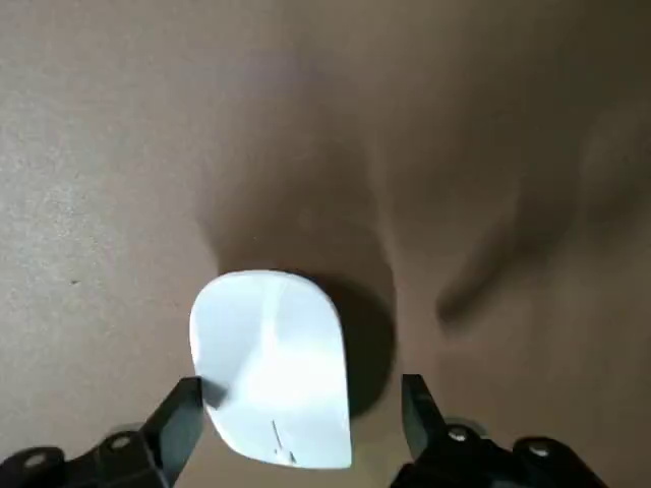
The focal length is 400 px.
Operator: Estimate how far from the lens the surface at 601,310 is.
Robot: 6.8 in
Operator: which is nearer, the ungripped mouse located at 271,350 or the surface at 395,402
Robot: the ungripped mouse located at 271,350
Operator: How far off is the surface at 420,425 from whoever took this picture?
Robot: 4.5 in
Operator: Determine whether the surface at 614,103 is positioned at a distance of less than 2.6 in from the camera.
Robot: nope
Operator: Give me the direct distance from the ungripped mouse located at 271,350 to the surface at 601,310.
Robot: 5.7 in
Operator: The surface at 625,84 is how far from the camera?
Robot: 4.8 in
